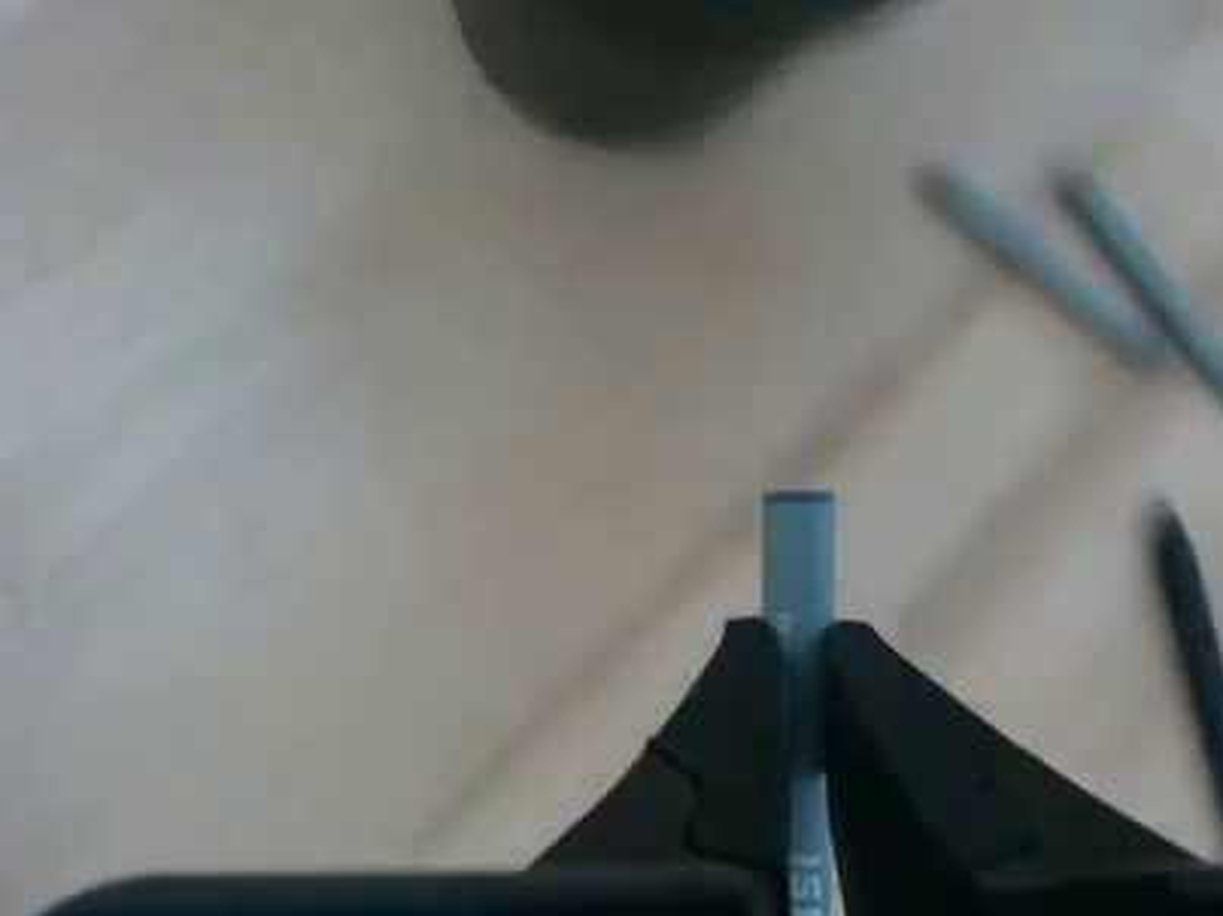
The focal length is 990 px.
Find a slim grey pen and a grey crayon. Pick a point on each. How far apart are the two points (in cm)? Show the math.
Slim grey pen: pixel (1084, 195), depth ≈ 28.1 cm
Grey crayon: pixel (963, 204), depth ≈ 27.0 cm
Offset in the image plane ≈ 3.9 cm
Depth offset = 28.1 - 27.0 = 1.1 cm
Distance = √(offset in the image plane² + depth offset²) = √(3.9² + 1.1²) = 4.1 cm
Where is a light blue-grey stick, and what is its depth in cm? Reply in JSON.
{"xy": [802, 511], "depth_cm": 10.3}
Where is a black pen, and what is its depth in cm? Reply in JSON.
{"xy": [1178, 574], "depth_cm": 27.2}
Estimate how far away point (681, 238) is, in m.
0.247
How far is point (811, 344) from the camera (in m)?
0.254
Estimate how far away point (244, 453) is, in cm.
21.4
